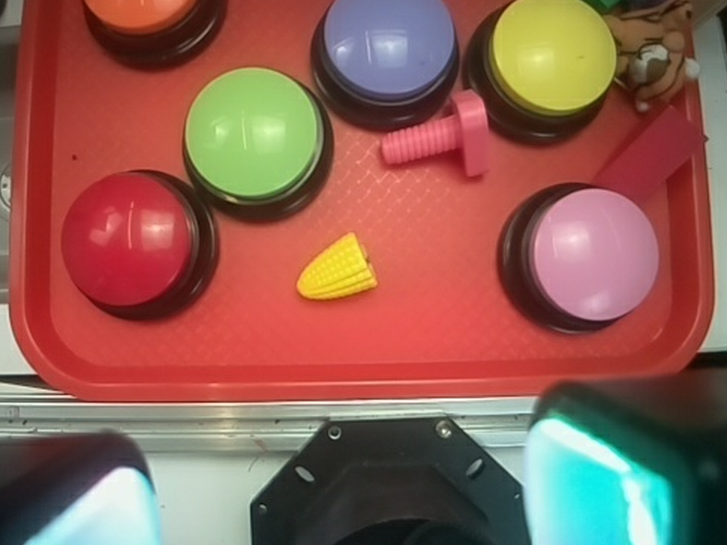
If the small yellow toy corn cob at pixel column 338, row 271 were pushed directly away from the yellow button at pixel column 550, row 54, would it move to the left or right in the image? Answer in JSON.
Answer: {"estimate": "left"}
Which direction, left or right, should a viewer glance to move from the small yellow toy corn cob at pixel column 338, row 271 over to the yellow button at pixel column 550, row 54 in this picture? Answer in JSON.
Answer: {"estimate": "right"}
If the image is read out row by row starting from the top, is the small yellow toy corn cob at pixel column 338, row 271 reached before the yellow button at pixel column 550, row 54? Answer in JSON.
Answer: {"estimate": "no"}
